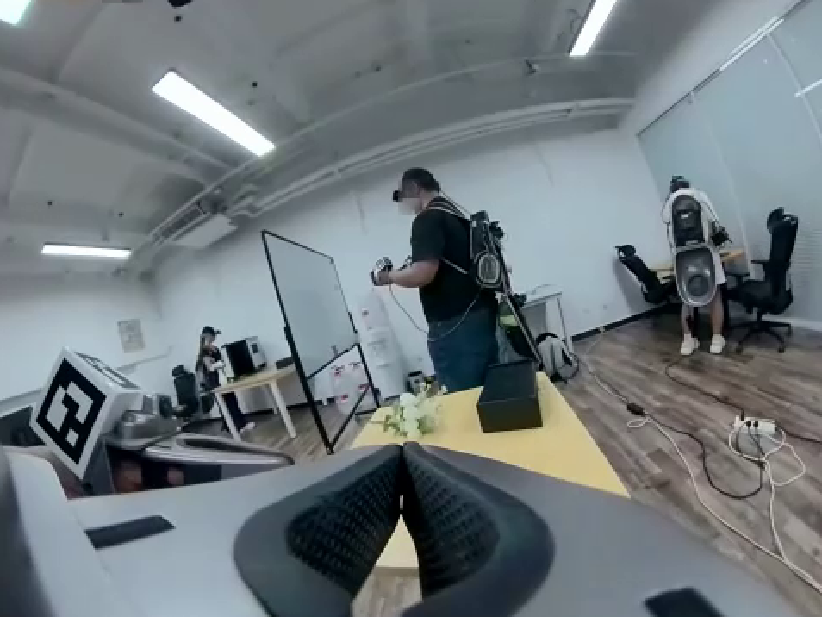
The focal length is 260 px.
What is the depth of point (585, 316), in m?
3.134
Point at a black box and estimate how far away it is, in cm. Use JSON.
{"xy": [509, 397], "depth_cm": 58.7}
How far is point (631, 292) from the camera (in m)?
2.959
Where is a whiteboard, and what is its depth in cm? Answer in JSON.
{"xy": [312, 321], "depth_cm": 183.5}
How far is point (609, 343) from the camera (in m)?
2.686
